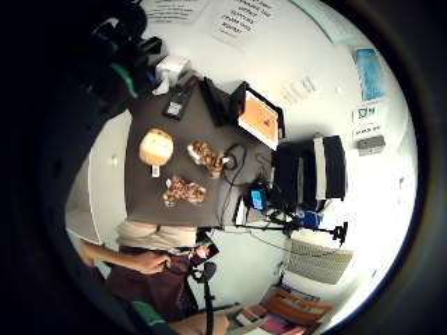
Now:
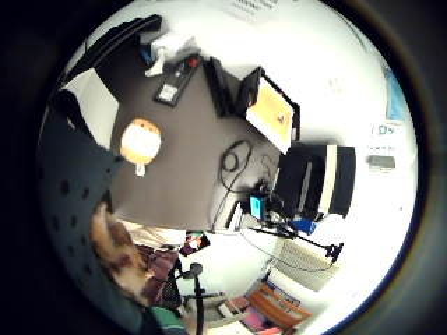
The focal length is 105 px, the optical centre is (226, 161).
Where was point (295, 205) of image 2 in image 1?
[294, 199]
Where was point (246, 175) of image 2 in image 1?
[245, 171]
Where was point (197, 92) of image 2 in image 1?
[197, 107]
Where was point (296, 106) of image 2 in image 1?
[279, 109]
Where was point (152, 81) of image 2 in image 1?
[160, 99]
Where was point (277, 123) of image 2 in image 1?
[264, 126]
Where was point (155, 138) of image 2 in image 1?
[170, 143]
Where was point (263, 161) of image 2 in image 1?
[257, 159]
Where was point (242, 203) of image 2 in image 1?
[244, 196]
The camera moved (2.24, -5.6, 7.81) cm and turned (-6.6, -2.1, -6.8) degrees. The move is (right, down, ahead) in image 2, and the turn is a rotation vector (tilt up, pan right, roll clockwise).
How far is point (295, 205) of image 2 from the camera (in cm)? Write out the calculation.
Match in image 1: (294, 199)
Lens distortion: too large to triangulate
Estimated depth ≈ 69.2 cm
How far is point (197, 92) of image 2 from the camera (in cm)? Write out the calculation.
Match in image 1: (197, 107)
Lens distortion: too large to triangulate
Estimated depth ≈ 35.9 cm
